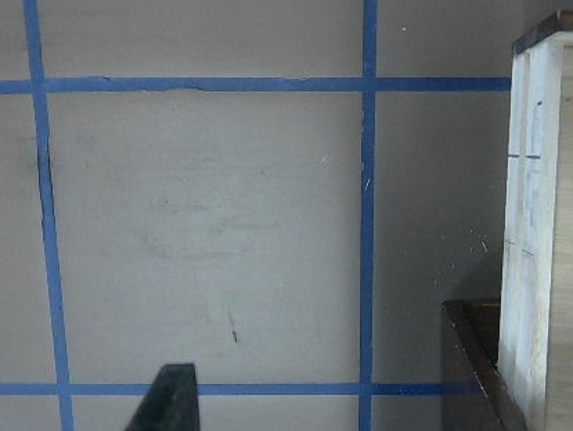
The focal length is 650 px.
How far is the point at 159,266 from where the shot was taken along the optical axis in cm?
50.6

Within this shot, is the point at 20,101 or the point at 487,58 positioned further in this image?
the point at 20,101

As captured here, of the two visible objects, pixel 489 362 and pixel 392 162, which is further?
pixel 392 162

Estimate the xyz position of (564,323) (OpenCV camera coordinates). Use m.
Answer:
(0.159, 0.062, 0.359)

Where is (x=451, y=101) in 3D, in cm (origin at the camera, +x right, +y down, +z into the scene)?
(12.0, -8.3, 46.3)

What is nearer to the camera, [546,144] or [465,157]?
[546,144]

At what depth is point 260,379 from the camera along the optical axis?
517 millimetres

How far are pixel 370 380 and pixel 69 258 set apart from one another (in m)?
0.251

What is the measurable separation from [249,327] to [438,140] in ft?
0.668

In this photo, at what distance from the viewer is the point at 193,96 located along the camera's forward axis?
18.84 inches

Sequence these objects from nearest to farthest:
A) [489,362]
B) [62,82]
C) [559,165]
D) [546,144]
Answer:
[546,144], [559,165], [489,362], [62,82]

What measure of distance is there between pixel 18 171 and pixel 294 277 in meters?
0.220

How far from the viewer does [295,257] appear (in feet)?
1.626

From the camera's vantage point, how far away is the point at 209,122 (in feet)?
1.579

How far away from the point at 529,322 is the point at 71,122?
0.349 meters

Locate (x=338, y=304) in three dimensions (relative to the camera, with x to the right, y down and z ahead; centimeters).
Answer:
(4.0, 6.9, 50.0)

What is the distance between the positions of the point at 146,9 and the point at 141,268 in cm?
19.1

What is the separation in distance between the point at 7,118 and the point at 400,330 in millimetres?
334

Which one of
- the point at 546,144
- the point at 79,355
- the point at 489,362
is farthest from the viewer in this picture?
the point at 79,355

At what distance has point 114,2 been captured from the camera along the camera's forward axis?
0.470 metres

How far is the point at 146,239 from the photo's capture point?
50.3 cm

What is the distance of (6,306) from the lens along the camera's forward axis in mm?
523

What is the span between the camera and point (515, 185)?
34.9 centimetres
